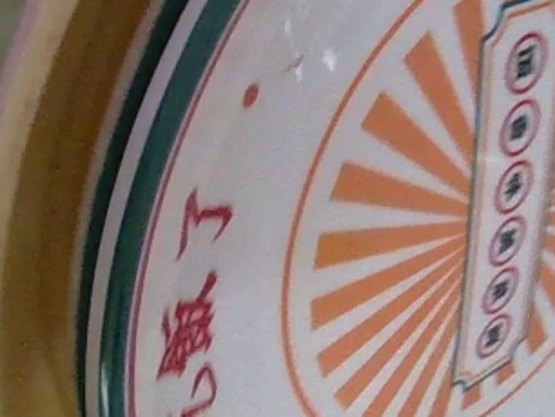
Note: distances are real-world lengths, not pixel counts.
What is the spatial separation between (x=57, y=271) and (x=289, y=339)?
5.0 centimetres

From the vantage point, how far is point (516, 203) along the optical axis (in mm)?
156

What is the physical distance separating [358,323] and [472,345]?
4.1cm

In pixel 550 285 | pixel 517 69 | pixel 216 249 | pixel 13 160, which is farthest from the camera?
pixel 550 285

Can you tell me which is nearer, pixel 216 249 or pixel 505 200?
pixel 216 249

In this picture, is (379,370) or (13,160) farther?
(379,370)

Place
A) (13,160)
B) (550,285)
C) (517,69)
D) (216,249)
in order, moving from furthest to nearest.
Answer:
1. (550,285)
2. (517,69)
3. (216,249)
4. (13,160)

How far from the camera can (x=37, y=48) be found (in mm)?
73

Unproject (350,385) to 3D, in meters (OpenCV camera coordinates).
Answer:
(0.014, 0.035, 0.142)

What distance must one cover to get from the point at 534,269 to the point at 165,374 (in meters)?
0.100

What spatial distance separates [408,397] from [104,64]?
106 millimetres

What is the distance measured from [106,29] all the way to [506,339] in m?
0.128

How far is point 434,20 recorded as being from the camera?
121 mm

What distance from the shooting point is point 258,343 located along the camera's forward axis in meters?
0.121

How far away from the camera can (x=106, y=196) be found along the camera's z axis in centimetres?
8.7

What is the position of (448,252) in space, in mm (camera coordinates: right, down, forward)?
(34, 9, 147)

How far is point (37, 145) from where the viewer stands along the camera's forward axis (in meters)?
0.078

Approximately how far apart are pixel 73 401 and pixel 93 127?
0.127ft

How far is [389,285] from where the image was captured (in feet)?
0.455

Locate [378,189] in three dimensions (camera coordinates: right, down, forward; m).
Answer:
(0.017, -0.003, 0.128)

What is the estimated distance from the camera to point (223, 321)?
0.368 feet

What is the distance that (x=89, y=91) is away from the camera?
82mm
